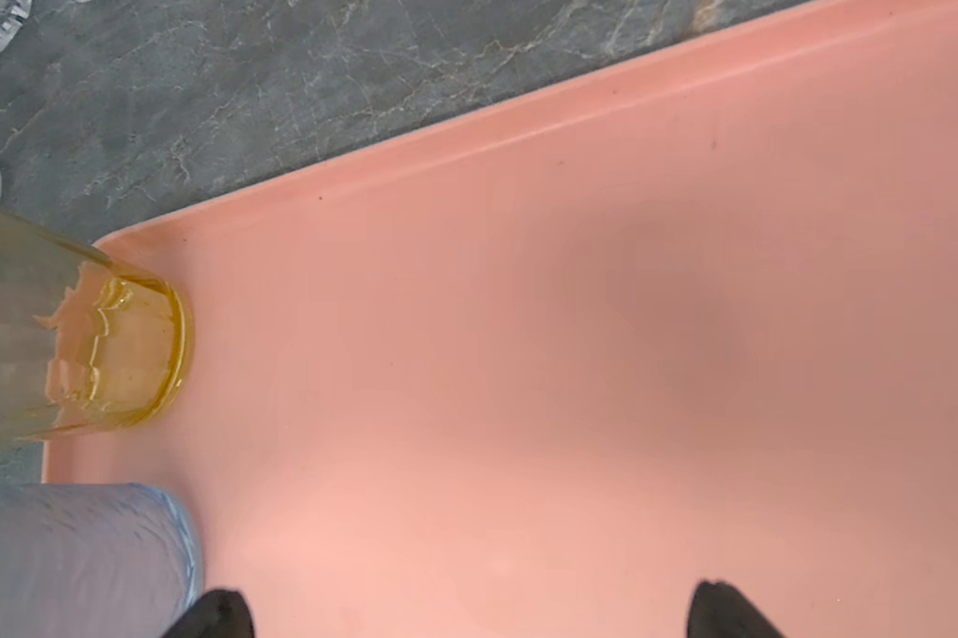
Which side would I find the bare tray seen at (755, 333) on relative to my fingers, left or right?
right

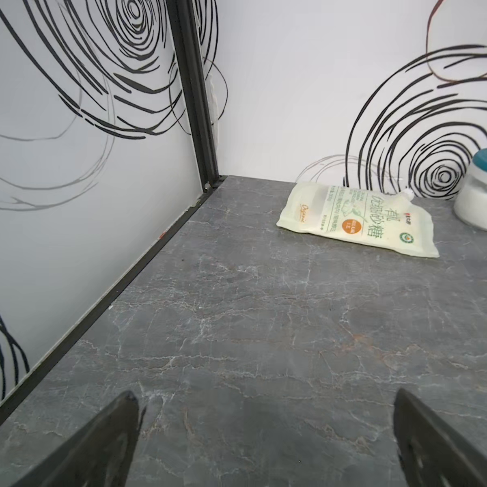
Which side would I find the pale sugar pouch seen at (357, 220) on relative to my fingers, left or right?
right

